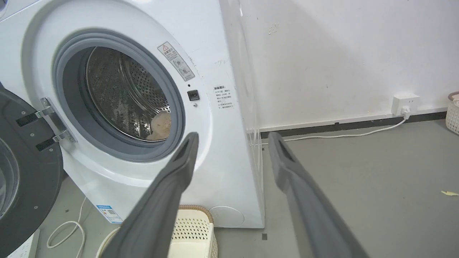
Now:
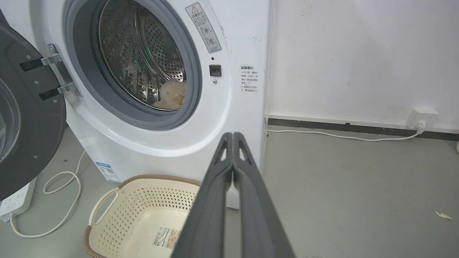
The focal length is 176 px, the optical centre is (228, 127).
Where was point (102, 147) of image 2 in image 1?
[101, 188]
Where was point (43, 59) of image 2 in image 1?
[37, 113]
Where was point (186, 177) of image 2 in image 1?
[186, 203]
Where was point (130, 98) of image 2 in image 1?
[123, 136]
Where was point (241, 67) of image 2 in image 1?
[214, 88]
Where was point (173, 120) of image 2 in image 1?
[164, 148]
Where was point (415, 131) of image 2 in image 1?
[402, 117]
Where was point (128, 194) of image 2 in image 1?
hidden
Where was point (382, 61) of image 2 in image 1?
[352, 60]
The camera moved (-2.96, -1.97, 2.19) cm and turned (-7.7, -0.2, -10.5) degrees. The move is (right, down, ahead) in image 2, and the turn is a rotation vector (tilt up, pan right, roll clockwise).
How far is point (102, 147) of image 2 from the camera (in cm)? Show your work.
Match in image 1: (101, 188)
Lens distortion: small
With the camera's turn undone = (101, 188) rotated by (7.7, 0.2, 10.5) degrees = (99, 140)
Shift in y = 140 - 147 = -7 px, too small to triangulate
Depth ~ 56.8 cm
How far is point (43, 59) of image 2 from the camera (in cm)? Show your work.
Match in image 1: (37, 113)
Lens distortion: too large to triangulate
Depth ~ 39.3 cm
